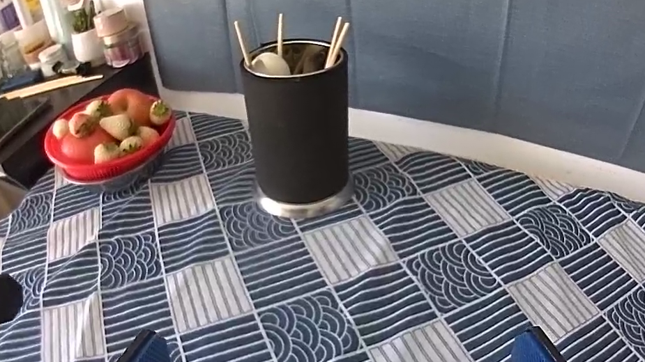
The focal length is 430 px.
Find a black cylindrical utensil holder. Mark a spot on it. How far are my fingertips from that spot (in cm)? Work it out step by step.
Where the fingertips would meet: pixel (338, 330), depth: about 12.9 cm
Black cylindrical utensil holder: pixel (299, 113), depth: about 38.6 cm
Ahead = object depth - fingertip depth = 38.6 - 12.9 = 25.7 cm
Right of the fingertips: about -3.3 cm
Down from the fingertips: about -12.8 cm
Total distance = sqrt(ahead^2 + right^2 + down^2) = sqrt(25.7^2 + (-3.3)^2 + (-12.8)^2) = 28.9 cm
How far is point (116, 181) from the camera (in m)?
0.47
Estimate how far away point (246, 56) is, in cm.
39.3
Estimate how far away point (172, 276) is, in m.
0.40
